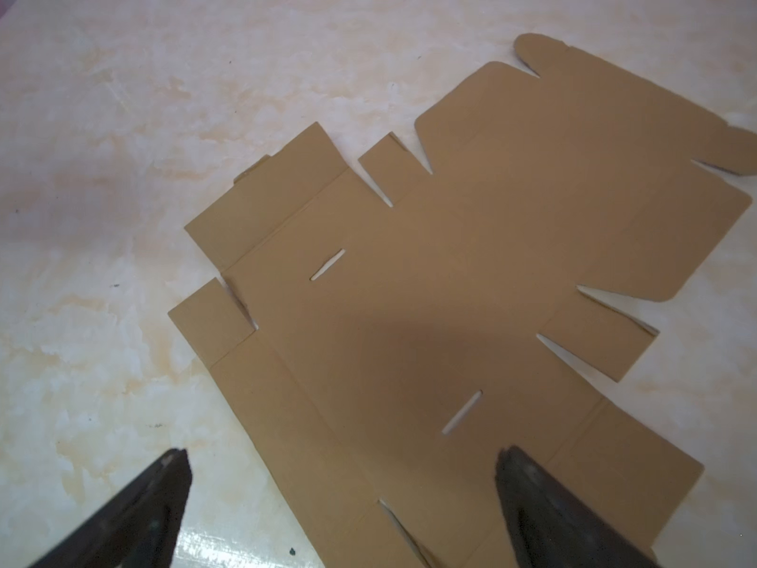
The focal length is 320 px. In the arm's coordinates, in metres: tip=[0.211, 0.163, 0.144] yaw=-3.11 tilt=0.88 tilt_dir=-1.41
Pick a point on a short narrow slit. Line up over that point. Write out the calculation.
Short narrow slit: pixel (340, 253)
Spot straight below the gripper: (368, 447)
Gap right in the picture ~ -0.018 m
Gap up in the picture ~ 0.141 m
Picture right, in the arm's axes = (cos(yaw), sin(yaw)) = (cos(-3.11), sin(-3.11)) = (-1.000, -0.032)
Picture up, in the arm's axes = (-sin(yaw), cos(yaw)) = (0.032, -1.000)
Move = gap right * picture right + gap up * picture up = -0.018 * (-1.000, -0.032) + 0.141 * (0.032, -1.000) = (0.023, -0.140) m
Target = tip + move = (0.211, 0.163) + (0.023, -0.140) = (0.234, 0.023) m
Distance to move = sqrt(0.023**2 + (-0.140)**2) = 0.142 m
Already lined up (within 0.02 m)? 0.142 >= 0.02, so no
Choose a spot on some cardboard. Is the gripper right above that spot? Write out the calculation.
Cardboard: pixel (567, 194)
Spot straight below the gripper: (368, 447)
Gap right in the picture ~ 0.174 m
Gap up in the picture ~ 0.178 m
Picture right, in the arm's axes = (cos(yaw), sin(yaw)) = (cos(-3.11), sin(-3.11)) = (-1.000, -0.032)
Picture up, in the arm's axes = (-sin(yaw), cos(yaw)) = (0.032, -1.000)
Move = gap right * picture right + gap up * picture up = 0.174 * (-1.000, -0.032) + 0.178 * (0.032, -1.000) = (-0.168, -0.184) m
Target = tip + move = (0.211, 0.163) + (-0.168, -0.184) = (0.043, -0.021) m
Distance to move = sqrt((-0.168)**2 + (-0.184)**2) = 0.249 m
Lined up (within 0.02 m)? 0.249 >= 0.02, so no
